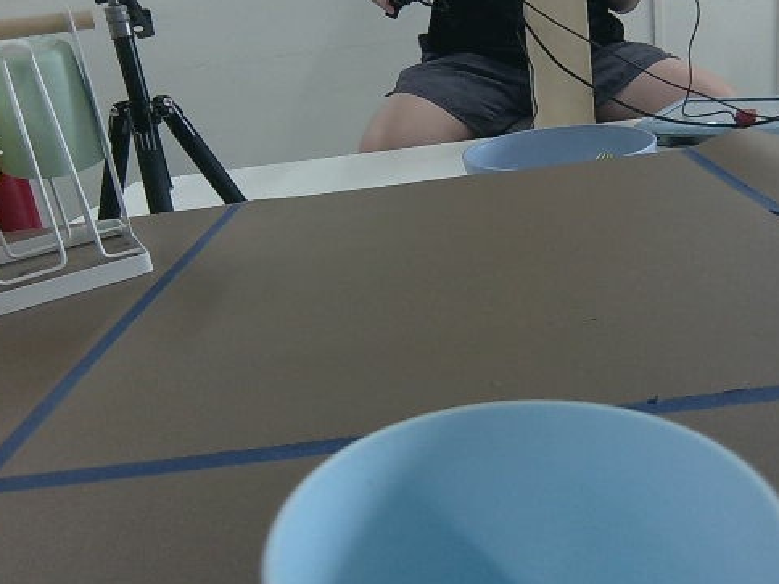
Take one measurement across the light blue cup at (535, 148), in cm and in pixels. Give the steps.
Physical size ≈ 19.8 cm
Edges: (462, 157), (652, 134)
Size in the image = √((652 − 462)² + (157 − 134)²) = 191 px
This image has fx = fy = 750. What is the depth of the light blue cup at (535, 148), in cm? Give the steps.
Distance from the camera = focal length × physical size ÷ size in the image = 750 × 19.8 ÷ 191 = 77.7 cm
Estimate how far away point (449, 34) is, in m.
1.583
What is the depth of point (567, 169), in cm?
64.6
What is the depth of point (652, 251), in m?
0.439
